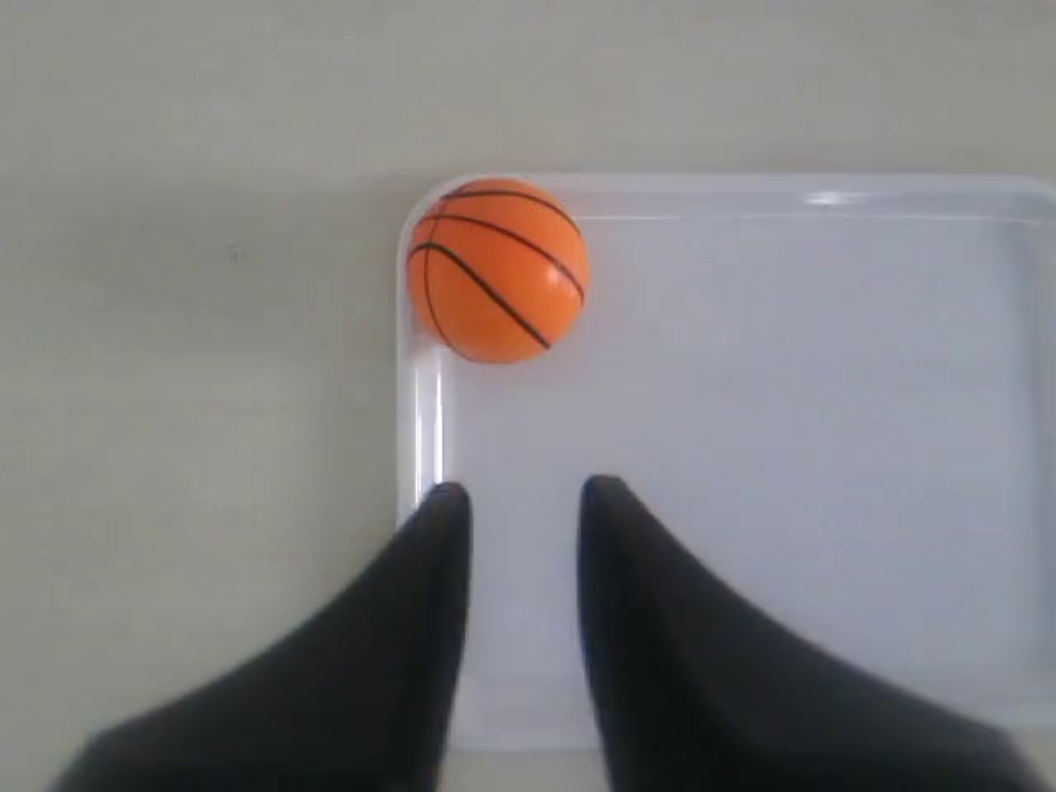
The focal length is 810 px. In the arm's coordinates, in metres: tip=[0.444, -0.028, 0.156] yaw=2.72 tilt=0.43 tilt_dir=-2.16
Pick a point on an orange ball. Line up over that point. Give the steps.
Orange ball: at (497, 271)
Going straight down, the gripper lands at: (492, 478)
Gap right in the picture ≈ -0.002 m
Gap up in the picture ≈ 0.065 m
Picture right, in the arm's axes = (cos(yaw), sin(yaw)) = (cos(2.72), sin(2.72)) = (-0.912, 0.409)
Picture up, in the arm's axes = (-sin(yaw), cos(yaw)) = (-0.409, -0.912)
Move = gap right × picture right + gap up × picture up = -0.002 × (-0.912, 0.409) + 0.065 × (-0.409, -0.912) = (-0.025, -0.060) m
Target = tip + move = (0.444, -0.028) + (-0.025, -0.060) = (0.419, -0.088) m
Length of the move = √((-0.025)² + (-0.060)²) = 0.065 m
Lined up before the move (within 0.02 m)? 0.065 ≥ 0.02, so no
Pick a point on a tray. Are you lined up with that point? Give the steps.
Tray: at (825, 413)
Going straight down, the gripper lands at: (492, 478)
Gap right in the picture ≈ 0.123 m
Gap up in the picture ≈ 0.023 m
Picture right, in the arm's axes = (cos(yaw), sin(yaw)) = (cos(2.72), sin(2.72)) = (-0.912, 0.409)
Picture up, in the arm's axes = (-sin(yaw), cos(yaw)) = (-0.409, -0.912)
Move = gap right × picture right + gap up × picture up = 0.123 × (-0.912, 0.409) + 0.023 × (-0.409, -0.912) = (-0.122, 0.029) m
Target = tip + move = (0.444, -0.028) + (-0.122, 0.029) = (0.322, 0.001) m
Length of the move = √((-0.122)² + 0.029²) = 0.125 m
Lined up (within 0.02 m)? 0.125 ≥ 0.02, so no
